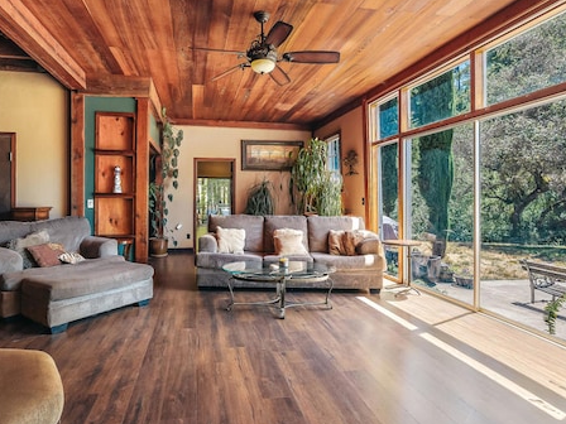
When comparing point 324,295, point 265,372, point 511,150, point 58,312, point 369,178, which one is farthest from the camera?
point 369,178

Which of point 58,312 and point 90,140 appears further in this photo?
point 90,140

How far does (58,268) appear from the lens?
10.9 ft

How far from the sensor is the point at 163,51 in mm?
3913

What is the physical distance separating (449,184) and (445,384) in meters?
2.51

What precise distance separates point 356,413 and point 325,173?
484cm

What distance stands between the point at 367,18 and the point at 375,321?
2.84 m

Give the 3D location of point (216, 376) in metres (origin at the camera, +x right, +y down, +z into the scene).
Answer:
(-0.44, 1.06, 2.27)

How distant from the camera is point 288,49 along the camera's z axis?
397cm

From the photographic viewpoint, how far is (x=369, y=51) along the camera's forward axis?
405 centimetres

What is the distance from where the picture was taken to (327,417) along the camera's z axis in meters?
1.90

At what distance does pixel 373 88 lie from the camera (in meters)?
5.44

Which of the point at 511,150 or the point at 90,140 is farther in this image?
the point at 90,140

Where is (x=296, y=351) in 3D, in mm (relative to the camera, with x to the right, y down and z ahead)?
(88, 1057, 2712)

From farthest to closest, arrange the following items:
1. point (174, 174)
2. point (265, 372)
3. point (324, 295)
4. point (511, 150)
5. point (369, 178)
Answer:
point (174, 174) > point (369, 178) > point (324, 295) > point (511, 150) > point (265, 372)

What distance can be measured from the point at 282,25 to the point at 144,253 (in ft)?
11.5

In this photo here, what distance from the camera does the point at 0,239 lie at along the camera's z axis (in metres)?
3.41

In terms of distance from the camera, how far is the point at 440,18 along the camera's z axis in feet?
11.0

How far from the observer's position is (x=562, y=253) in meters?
3.06

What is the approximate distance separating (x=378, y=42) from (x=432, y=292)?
2975 millimetres

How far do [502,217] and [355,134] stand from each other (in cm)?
300

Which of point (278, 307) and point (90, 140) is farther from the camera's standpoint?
point (90, 140)

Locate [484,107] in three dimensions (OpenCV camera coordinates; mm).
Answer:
(1991, -1045, 3683)
